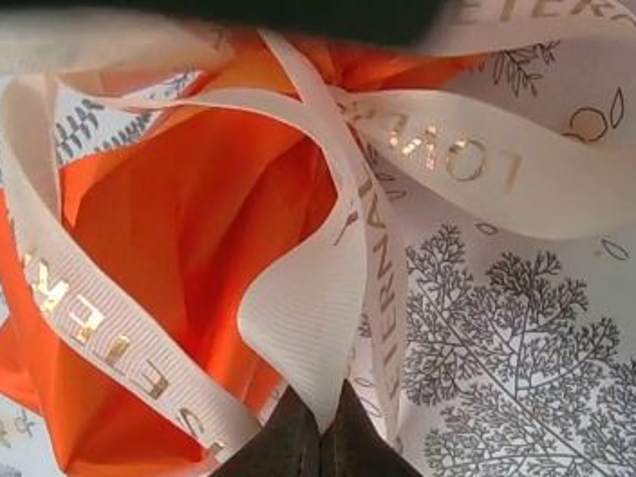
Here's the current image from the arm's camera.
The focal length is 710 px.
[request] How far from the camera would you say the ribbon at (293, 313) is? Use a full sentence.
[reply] The ribbon at (293, 313) has a depth from the camera of 11.6 cm.
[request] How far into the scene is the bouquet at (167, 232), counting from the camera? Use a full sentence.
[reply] The bouquet at (167, 232) has a depth from the camera of 15.4 cm.
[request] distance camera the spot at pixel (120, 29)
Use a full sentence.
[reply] The spot at pixel (120, 29) appears at a camera distance of 12.9 cm.
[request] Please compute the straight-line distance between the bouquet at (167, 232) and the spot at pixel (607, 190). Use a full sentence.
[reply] The direct distance between the bouquet at (167, 232) and the spot at pixel (607, 190) works out to 9.7 cm.
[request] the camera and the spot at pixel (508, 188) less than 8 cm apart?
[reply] No.
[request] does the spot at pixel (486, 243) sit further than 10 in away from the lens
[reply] No.
